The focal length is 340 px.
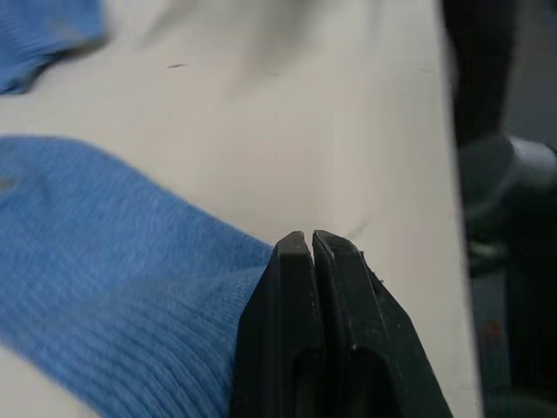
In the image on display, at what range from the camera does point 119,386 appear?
0.233 ft

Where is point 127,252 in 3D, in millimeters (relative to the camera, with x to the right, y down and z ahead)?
(-52, 16, 119)

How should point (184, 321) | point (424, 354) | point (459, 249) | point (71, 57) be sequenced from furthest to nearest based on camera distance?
1. point (71, 57)
2. point (459, 249)
3. point (184, 321)
4. point (424, 354)

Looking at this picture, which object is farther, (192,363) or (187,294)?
(187,294)

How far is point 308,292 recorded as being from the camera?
0.066 meters

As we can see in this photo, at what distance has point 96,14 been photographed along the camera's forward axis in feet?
0.765

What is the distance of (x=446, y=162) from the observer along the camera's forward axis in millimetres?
169

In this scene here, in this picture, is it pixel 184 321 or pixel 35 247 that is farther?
pixel 35 247

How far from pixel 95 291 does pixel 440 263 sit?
0.127 m

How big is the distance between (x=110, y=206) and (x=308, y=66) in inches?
5.52

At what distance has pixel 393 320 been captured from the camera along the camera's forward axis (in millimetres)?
63

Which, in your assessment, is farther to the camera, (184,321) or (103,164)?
(103,164)

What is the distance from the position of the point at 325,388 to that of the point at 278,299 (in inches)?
0.70

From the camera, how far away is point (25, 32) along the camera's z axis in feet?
0.667

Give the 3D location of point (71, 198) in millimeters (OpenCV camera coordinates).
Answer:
(-80, -3, 133)

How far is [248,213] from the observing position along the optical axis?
14.1 cm

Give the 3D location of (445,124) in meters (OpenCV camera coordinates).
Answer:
(0.090, -0.044, 0.184)

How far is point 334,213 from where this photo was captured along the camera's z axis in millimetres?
148

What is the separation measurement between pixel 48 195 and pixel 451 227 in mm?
165

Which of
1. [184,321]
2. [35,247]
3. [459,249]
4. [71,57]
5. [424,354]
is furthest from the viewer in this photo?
[71,57]

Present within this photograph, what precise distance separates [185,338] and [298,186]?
3.57 inches

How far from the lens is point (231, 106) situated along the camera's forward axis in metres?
0.186

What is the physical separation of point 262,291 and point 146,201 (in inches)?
3.28
